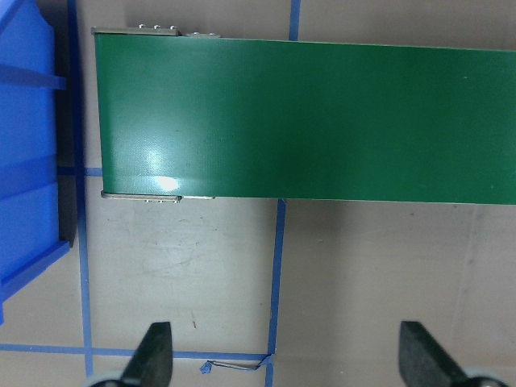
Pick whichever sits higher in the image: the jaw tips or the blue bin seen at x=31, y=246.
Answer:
the blue bin seen at x=31, y=246
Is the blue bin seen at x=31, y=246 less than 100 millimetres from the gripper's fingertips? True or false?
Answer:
false
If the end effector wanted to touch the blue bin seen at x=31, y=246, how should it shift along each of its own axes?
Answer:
253 millimetres left, then 22 millimetres down, then 226 millimetres forward
